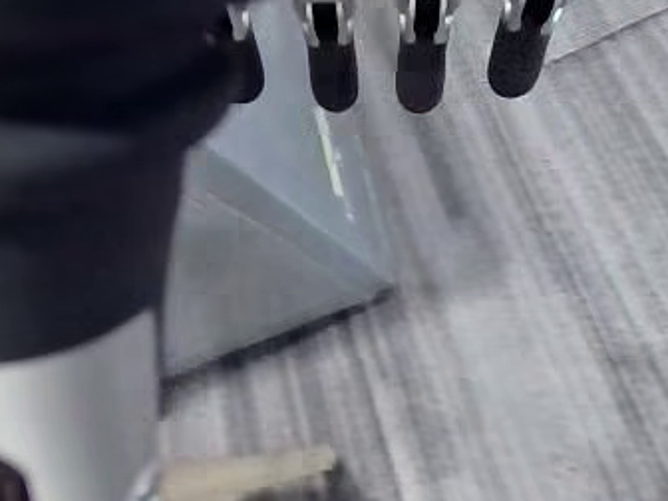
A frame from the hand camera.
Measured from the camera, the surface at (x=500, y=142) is 63.6 centimeters away.
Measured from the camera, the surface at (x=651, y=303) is 53.7 centimeters away.
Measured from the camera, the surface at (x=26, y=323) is 7.1 centimeters away.
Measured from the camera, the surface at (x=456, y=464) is 56.4 centimeters away.
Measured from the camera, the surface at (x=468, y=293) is 60.2 centimeters away.
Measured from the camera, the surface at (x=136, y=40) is 6.1 centimeters away.
